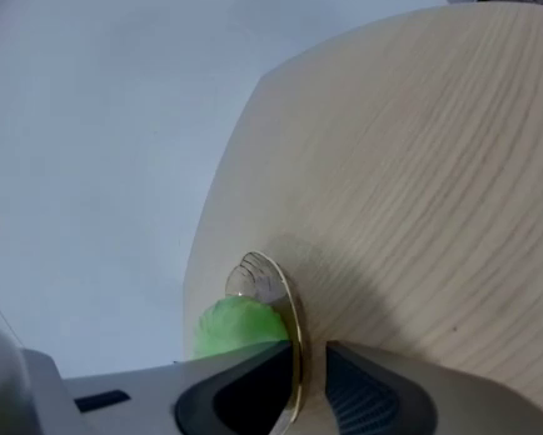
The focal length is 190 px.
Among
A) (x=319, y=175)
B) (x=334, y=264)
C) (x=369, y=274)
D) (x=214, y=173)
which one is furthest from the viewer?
(x=214, y=173)

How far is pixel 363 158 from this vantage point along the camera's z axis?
122 millimetres

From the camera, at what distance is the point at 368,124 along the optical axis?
4.97 inches

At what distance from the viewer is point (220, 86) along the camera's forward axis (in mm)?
600

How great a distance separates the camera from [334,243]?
0.398 ft

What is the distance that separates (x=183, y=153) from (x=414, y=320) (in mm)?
771

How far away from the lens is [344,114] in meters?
0.16

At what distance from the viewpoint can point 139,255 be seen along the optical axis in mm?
793

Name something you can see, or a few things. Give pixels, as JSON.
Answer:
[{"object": "vegetable", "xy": [230, 323]}]

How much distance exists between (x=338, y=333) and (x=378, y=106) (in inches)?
6.40

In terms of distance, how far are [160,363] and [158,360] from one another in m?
0.06

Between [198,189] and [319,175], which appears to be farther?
[198,189]

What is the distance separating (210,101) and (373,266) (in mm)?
725

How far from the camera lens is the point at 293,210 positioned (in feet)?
0.59

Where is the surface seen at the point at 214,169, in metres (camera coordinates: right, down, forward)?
(-0.217, -0.186, 0.731)

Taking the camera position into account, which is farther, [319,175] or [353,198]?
[319,175]

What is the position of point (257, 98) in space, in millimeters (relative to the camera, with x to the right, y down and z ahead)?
(-48, -342, 519)

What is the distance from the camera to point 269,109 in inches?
14.30
